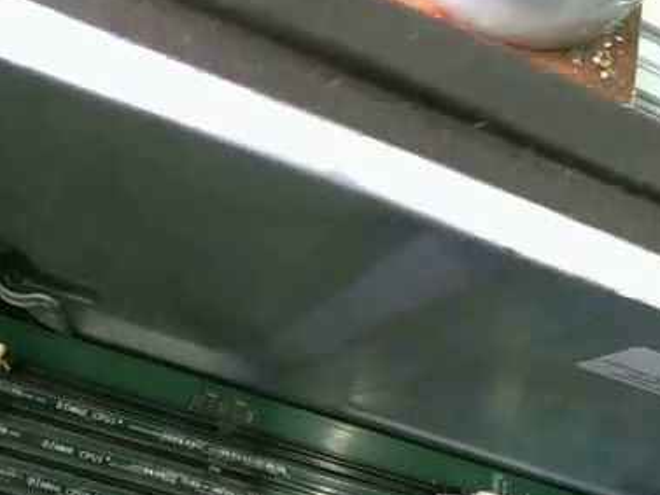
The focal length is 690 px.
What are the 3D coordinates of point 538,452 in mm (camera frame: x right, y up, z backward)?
(57, -57, -193)

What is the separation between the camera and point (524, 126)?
6.3 centimetres

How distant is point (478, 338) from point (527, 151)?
0.215ft

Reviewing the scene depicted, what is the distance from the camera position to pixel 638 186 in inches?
2.60

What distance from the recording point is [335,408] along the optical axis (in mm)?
197

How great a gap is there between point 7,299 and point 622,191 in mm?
149

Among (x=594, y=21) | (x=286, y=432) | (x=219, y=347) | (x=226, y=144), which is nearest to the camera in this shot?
(x=226, y=144)

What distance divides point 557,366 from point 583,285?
0.067m

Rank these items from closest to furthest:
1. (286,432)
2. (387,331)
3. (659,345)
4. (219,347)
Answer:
(659,345) < (387,331) < (219,347) < (286,432)

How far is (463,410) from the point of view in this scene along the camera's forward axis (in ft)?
0.562

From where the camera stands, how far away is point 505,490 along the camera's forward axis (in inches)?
8.57

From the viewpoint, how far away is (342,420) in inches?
7.98

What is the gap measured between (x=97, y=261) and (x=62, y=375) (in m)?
0.061

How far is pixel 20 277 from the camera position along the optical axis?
15.8cm

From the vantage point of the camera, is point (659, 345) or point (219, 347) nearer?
point (659, 345)

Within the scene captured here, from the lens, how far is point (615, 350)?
0.369ft

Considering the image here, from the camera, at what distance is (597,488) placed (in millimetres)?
218

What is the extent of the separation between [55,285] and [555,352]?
0.365ft

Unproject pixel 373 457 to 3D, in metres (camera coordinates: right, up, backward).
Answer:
(0.013, -0.062, -0.204)

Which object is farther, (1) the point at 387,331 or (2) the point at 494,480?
(2) the point at 494,480

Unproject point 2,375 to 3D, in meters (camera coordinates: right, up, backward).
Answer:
(-0.085, -0.033, -0.173)

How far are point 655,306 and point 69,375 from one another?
0.157 meters

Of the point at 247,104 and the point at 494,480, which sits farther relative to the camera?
the point at 494,480
